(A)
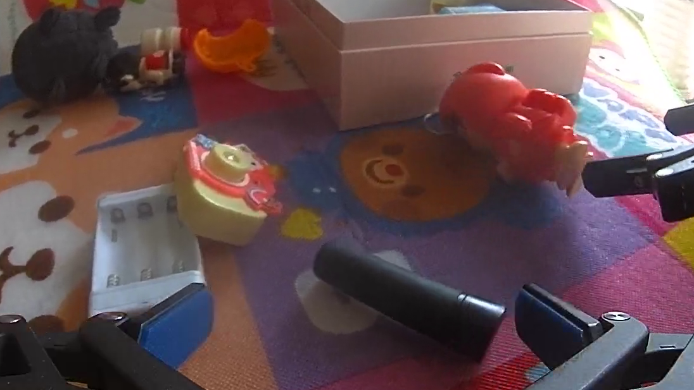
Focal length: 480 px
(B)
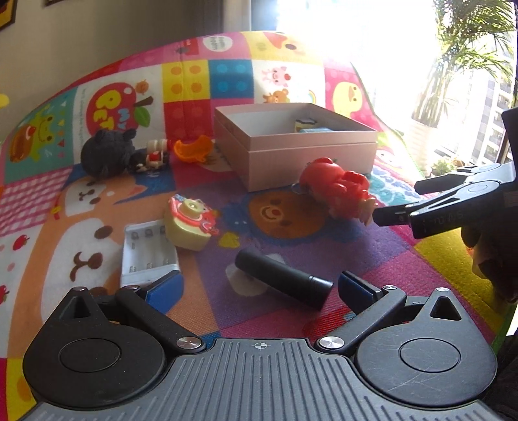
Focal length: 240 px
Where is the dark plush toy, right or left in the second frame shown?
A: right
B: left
B
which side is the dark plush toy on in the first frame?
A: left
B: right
A
